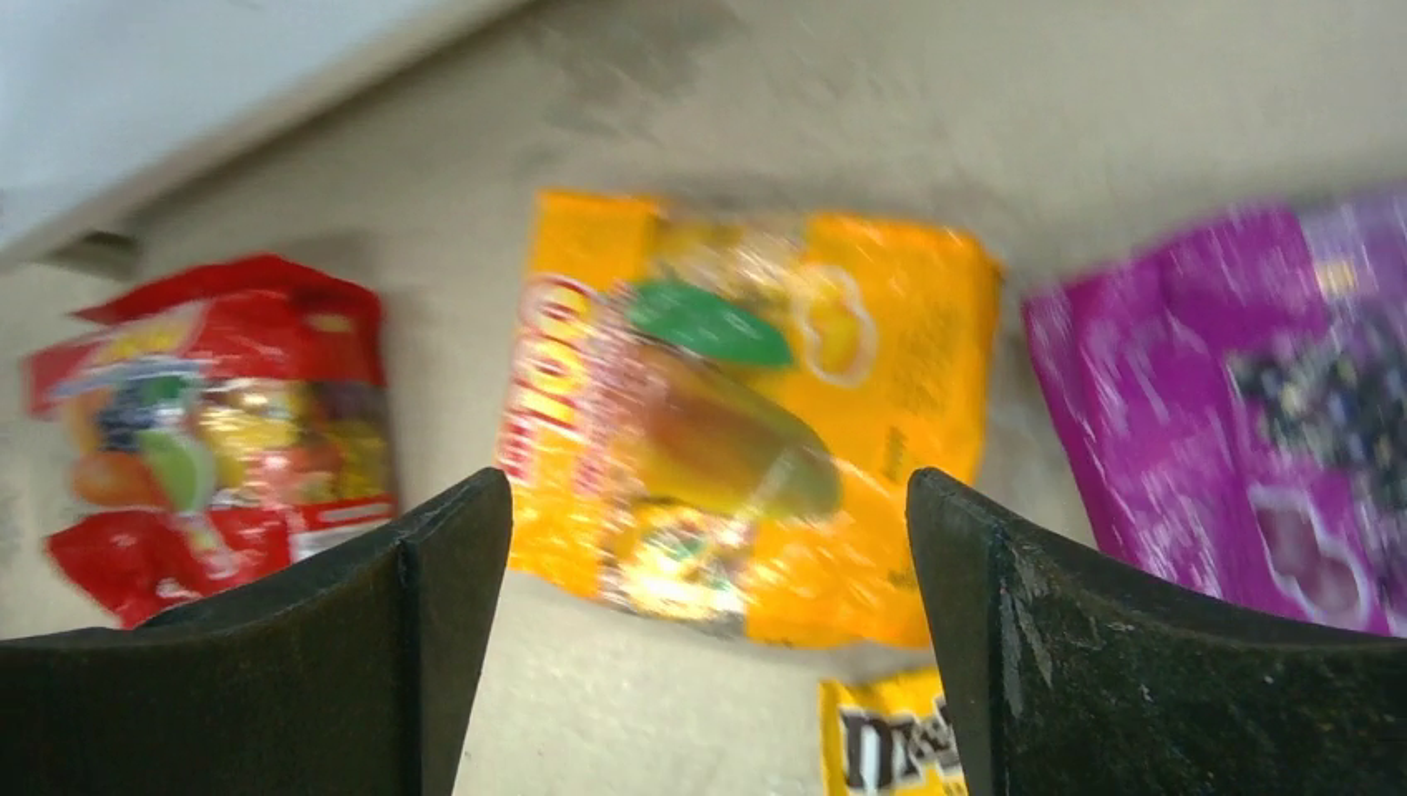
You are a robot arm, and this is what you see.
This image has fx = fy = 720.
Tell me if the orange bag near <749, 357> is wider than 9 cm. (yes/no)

yes

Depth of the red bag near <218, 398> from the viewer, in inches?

Roughly 10.6 in.

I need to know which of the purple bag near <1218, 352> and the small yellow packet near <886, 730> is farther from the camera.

That would be the small yellow packet.

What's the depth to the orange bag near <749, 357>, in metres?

Estimated at 0.220 m.

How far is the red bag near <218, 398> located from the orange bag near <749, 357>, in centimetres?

Close to 20.4 cm.

